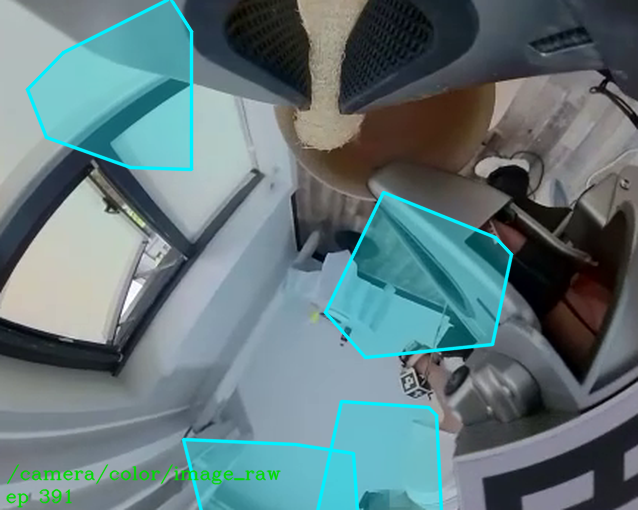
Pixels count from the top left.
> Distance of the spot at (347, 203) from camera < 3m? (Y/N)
Y
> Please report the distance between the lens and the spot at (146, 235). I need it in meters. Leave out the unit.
1.22
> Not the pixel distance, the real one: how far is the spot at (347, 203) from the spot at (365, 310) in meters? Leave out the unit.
0.77
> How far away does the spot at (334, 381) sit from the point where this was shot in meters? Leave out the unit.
1.95
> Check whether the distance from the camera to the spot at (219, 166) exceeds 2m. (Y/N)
N
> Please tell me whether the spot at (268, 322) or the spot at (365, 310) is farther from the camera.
spot at (268, 322)
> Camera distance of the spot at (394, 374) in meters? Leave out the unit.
2.00
